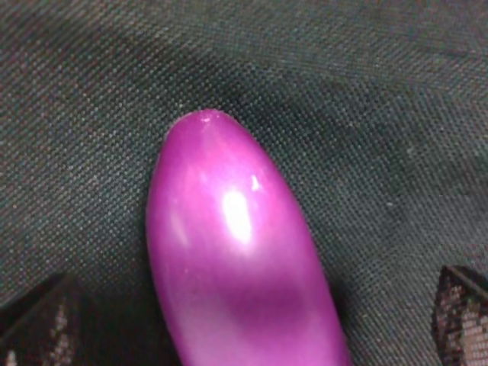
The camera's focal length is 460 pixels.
What movement along the gripper's own three axes takes its tips to the eggplant seen at (237, 259)? No need to be exact. Reply in plain English. Reaching the eggplant seen at (237, 259) means the fingers travel 0 centimeters to the left, 1 centimeter up and 0 centimeters forward.
